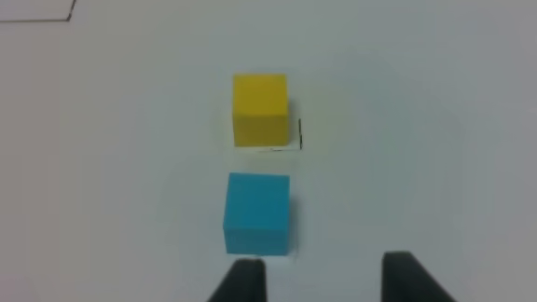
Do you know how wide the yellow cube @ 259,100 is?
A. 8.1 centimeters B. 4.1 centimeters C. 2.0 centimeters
B

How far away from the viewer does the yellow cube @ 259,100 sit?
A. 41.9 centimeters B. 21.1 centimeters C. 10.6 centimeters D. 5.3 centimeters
A

